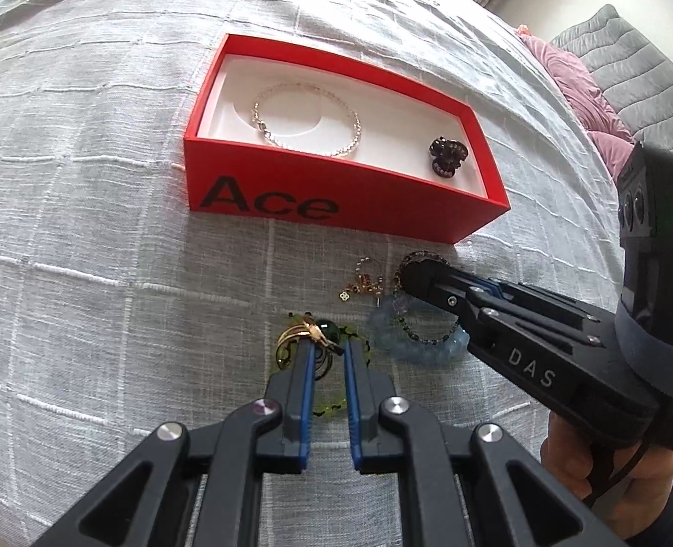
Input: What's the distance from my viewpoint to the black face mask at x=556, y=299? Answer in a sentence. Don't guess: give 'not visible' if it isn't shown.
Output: not visible
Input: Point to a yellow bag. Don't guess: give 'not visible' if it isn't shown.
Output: not visible
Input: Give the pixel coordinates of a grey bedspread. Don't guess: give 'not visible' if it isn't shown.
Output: x=92, y=256
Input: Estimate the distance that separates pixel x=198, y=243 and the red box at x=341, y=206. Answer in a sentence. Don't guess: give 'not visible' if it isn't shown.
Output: The estimated distance from the red box at x=341, y=206 to pixel x=198, y=243 is 0.077m.
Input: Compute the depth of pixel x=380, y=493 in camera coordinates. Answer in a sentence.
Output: From the lens, pixel x=380, y=493 is about 0.137m away.
